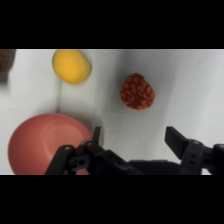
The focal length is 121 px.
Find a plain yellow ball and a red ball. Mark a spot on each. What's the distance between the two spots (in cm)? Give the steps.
Plain yellow ball: pixel (71, 65), depth ≈ 20.3 cm
Red ball: pixel (137, 92), depth ≈ 22.2 cm
Gap across the image ≈ 12.2 cm
Depth gap = 22.2 - 20.3 = 1.9 cm
Distance = √(gap across the image² + depth gap²) = √(12.2² + 1.9²) = 12.3 cm
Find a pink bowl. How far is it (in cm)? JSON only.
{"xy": [42, 145], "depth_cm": 28.1}
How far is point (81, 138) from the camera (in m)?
0.283
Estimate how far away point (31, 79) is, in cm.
25.9
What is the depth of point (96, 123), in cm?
28.0
